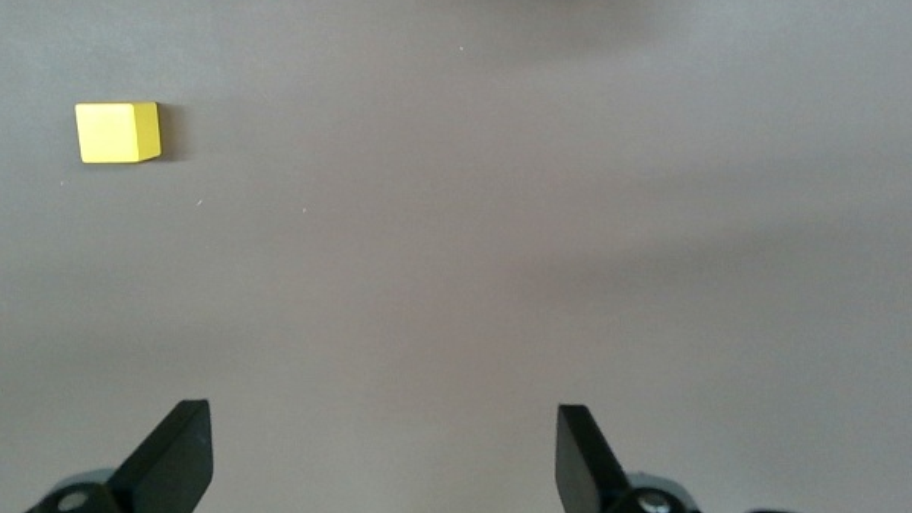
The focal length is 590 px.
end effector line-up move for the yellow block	left 25.0 centimeters; up 8.1 centimeters
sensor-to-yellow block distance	49.7 centimeters
